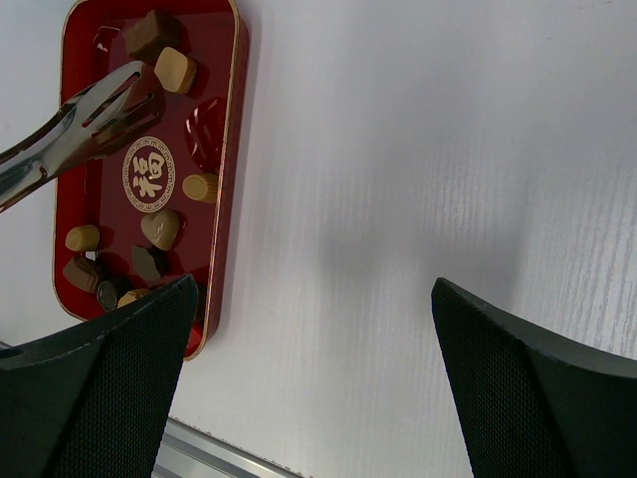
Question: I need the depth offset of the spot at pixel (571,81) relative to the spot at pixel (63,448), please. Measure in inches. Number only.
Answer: 3.7

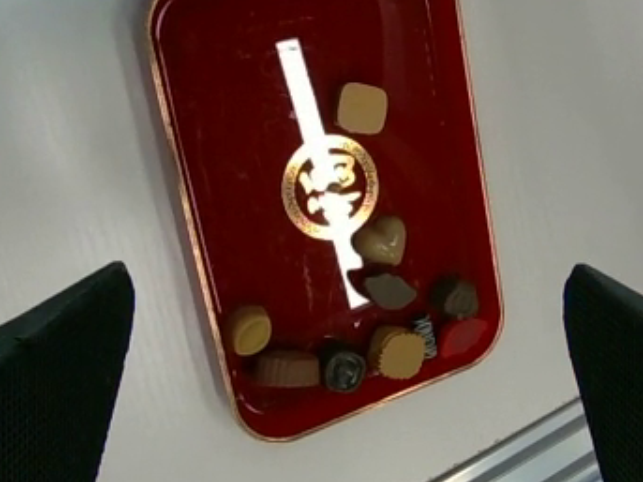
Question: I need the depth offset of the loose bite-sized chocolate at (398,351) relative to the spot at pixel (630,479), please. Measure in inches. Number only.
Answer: 11.7

